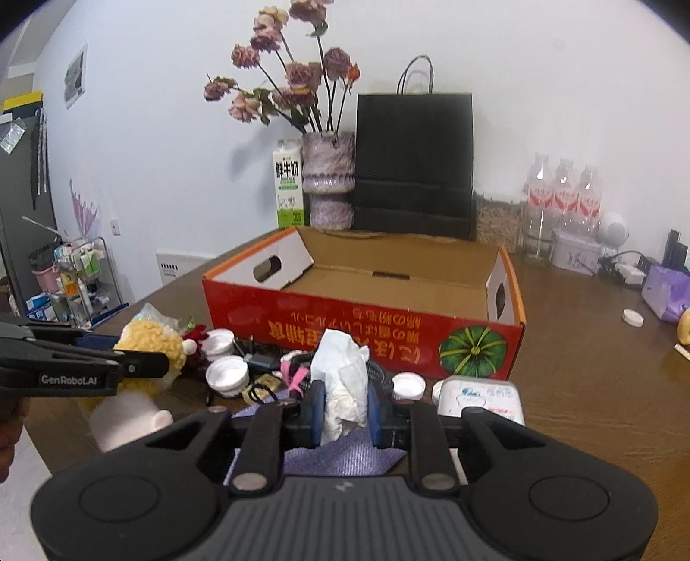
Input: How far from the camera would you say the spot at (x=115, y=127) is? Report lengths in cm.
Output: about 102.2 centimeters
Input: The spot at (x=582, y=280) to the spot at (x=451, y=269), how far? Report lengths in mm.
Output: about 297 millimeters
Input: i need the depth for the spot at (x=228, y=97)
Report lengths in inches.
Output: about 31.3 inches
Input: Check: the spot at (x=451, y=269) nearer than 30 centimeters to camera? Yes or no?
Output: no
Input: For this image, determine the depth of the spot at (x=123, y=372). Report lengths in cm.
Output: about 14.9 centimeters
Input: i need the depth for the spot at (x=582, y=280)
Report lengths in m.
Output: about 0.487 meters
